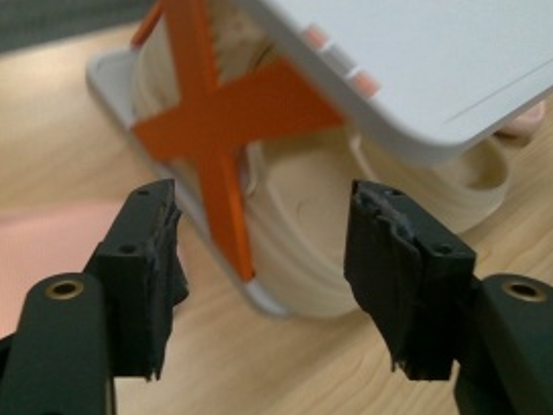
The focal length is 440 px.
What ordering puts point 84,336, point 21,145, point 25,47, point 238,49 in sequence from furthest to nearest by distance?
point 25,47
point 21,145
point 238,49
point 84,336

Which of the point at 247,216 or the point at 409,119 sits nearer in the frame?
the point at 409,119

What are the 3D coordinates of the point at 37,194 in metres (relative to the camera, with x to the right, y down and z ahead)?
(-0.160, -0.009, 0.278)

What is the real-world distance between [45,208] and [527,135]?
17.29 inches

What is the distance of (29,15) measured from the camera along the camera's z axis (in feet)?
4.213

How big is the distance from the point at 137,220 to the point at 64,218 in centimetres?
22.0

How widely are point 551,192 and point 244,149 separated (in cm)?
33.3

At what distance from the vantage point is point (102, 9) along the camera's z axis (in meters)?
1.400

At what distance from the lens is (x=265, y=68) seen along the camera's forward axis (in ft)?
0.606

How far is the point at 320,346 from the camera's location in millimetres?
283

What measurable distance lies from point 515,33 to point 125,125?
9.67 inches

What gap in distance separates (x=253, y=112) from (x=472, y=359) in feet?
0.490

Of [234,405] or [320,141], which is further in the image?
[320,141]

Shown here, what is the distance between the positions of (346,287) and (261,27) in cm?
14.1

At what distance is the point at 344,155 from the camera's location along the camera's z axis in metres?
0.291

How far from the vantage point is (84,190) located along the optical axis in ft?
0.952

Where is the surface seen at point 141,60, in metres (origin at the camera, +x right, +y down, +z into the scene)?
(-0.100, -0.109, 0.317)

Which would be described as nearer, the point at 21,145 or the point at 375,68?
the point at 375,68

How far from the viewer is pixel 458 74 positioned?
176mm

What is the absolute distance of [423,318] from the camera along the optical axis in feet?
0.267

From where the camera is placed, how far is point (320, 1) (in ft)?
0.583

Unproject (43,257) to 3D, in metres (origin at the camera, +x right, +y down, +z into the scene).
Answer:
(-0.143, 0.031, 0.256)

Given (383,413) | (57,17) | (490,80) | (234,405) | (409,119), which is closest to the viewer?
(409,119)
